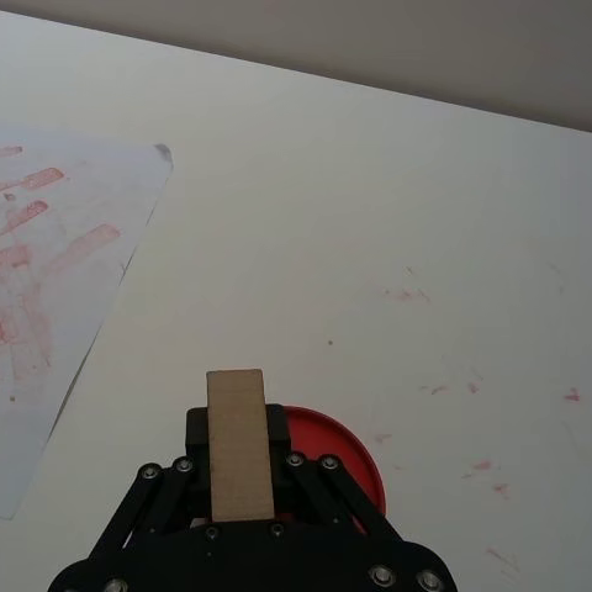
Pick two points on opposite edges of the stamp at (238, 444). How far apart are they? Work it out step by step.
Real span ≈ 1.7 cm
Edges: (210, 446), (268, 443)
Apparent span = √((268 − 210)² + (446 − 443)²) = 58 px
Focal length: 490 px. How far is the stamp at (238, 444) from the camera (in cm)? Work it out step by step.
Distance = focal length × real span ÷ apparent span = 490 × 1.7 ÷ 58 = 14.4 cm
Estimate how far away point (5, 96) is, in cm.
29.2
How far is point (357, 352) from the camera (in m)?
0.221
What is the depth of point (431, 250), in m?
0.255
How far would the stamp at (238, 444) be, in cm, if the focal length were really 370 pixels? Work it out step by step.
Distance = focal length × real span ÷ apparent span = 370 × 1.7 ÷ 58 = 10.8 cm
